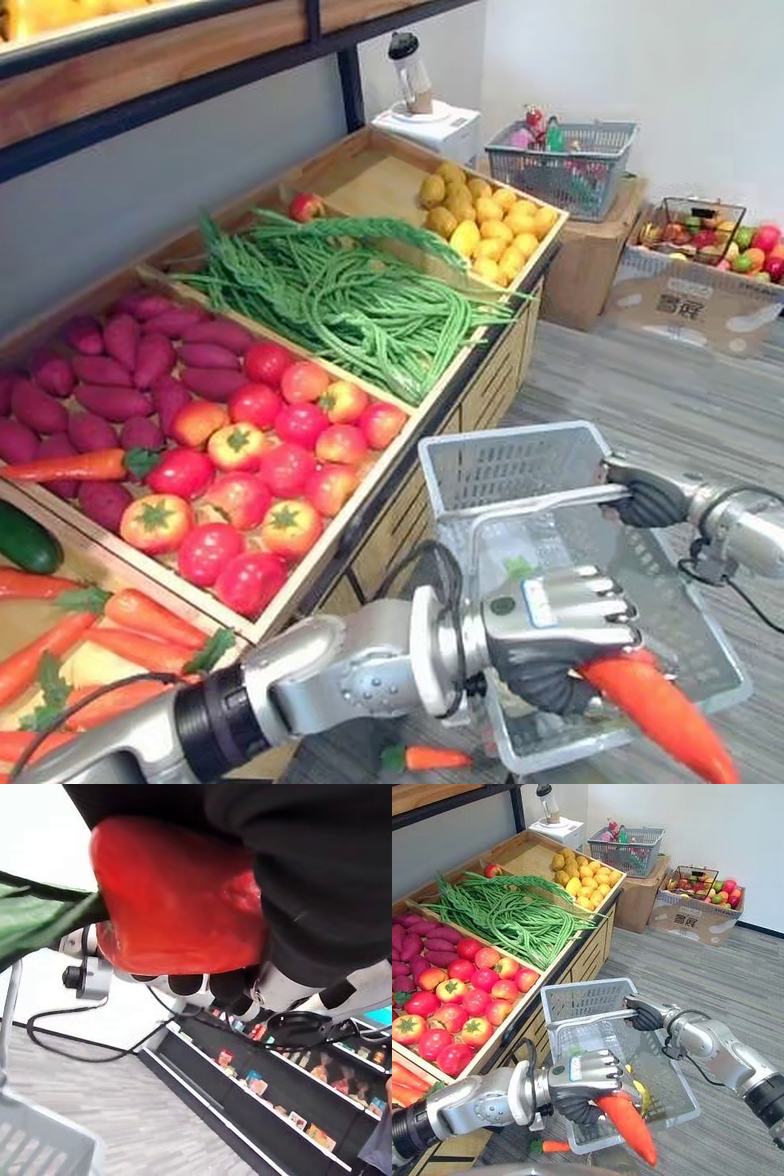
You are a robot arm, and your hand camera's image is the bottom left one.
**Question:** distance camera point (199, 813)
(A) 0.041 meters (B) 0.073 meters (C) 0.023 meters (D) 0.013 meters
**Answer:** B

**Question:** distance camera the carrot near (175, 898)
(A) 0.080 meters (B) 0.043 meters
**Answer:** A

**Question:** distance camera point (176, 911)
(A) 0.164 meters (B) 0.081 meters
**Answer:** B

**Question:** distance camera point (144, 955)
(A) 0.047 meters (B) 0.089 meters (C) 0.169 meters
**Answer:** B

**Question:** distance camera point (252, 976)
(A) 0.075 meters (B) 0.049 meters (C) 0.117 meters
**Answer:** C

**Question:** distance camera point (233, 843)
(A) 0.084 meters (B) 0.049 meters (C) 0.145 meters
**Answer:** A

